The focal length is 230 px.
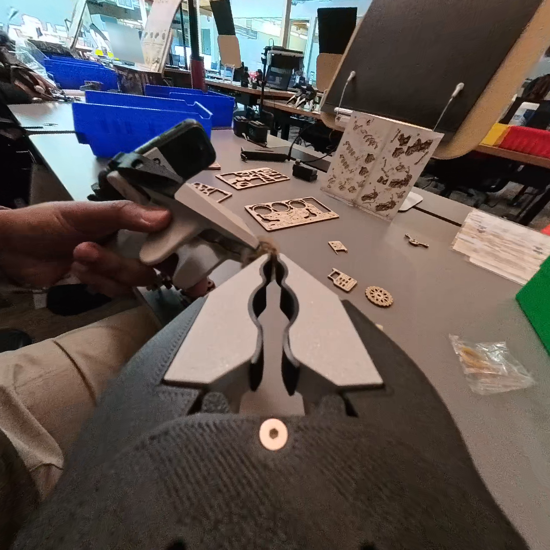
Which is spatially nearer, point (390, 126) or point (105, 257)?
point (105, 257)

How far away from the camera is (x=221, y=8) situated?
2107 millimetres

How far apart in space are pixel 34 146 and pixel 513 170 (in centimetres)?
214.6

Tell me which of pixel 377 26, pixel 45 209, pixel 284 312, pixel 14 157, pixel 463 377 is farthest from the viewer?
pixel 14 157

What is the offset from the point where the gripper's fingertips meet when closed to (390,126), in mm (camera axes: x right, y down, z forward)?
(221, -269, 289)

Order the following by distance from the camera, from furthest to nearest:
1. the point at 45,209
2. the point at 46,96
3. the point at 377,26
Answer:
the point at 46,96, the point at 377,26, the point at 45,209

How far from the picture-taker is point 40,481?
0.633 feet

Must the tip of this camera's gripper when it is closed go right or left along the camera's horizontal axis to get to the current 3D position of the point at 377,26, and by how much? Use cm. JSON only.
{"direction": "right", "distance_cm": 20.9}

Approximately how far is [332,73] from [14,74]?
5.972 feet

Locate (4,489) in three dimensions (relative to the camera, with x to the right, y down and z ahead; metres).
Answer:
(-0.187, 0.148, 0.159)

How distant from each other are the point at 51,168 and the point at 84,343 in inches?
15.05

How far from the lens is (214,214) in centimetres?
14.6

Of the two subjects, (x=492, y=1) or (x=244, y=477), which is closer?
(x=244, y=477)

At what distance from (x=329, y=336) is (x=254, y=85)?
9.722 feet

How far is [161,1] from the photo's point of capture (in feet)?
3.51

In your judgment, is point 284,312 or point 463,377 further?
point 463,377

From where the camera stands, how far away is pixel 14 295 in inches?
42.39

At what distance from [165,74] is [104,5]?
230.9cm

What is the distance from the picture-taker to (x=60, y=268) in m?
0.19

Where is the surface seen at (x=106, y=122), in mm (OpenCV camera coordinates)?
(-362, -327, 495)

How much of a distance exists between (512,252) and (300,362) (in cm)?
57.2

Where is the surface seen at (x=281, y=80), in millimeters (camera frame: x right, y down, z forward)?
(73, -2305, 2741)

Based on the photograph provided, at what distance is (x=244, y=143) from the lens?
0.82 metres

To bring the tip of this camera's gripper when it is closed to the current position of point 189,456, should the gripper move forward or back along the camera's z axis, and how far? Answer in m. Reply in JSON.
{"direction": "back", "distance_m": 0.106}

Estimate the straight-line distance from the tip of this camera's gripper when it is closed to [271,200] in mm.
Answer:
352

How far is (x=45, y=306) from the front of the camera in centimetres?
100.2

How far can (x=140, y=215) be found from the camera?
15.7 cm
